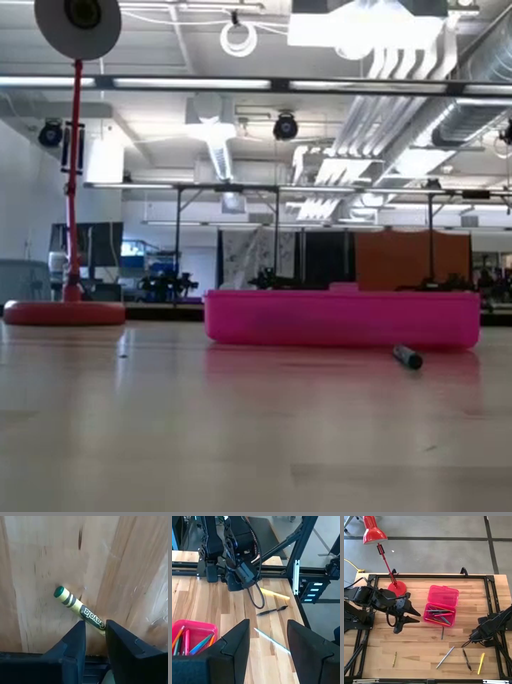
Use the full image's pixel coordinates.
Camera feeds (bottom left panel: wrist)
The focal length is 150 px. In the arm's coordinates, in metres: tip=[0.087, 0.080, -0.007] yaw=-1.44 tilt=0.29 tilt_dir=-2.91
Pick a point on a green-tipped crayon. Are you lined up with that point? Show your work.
Green-tipped crayon: pixel (80, 607)
Spot straight below the gripper: (95, 625)
Gap right in the picture ≈ -0.011 m
Gap up in the picture ≈ 0.017 m
Picture right, in the arm's axes = (cos(yaw), sin(yaw)) = (cos(-1.44), sin(-1.44)) = (0.130, -0.991)
Picture up, in the arm's axes = (-sin(yaw), cos(yaw)) = (0.991, 0.130)
Move = gap right × picture right + gap up × picture up = -0.011 × (0.130, -0.991) + 0.017 × (0.991, 0.130) = (0.015, 0.013) m
New position = tip + move = (0.087, 0.080) + (0.015, 0.013) = (0.102, 0.093) m
Distance to move = √(0.015² + 0.013²) = 0.01985 m
Lined up (within 0.02 m)? 0.01985 < 0.02, so yes
